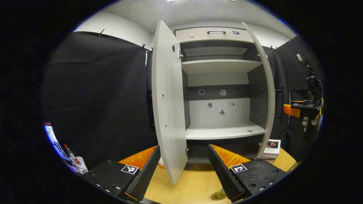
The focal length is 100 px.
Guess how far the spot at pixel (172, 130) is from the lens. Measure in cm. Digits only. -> 29.7
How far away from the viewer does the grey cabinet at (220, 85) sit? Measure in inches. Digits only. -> 25.7
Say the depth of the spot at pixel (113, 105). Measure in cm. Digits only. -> 69.0
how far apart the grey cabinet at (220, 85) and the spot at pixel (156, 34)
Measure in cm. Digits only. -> 57.3
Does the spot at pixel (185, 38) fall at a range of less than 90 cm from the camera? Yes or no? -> Yes.
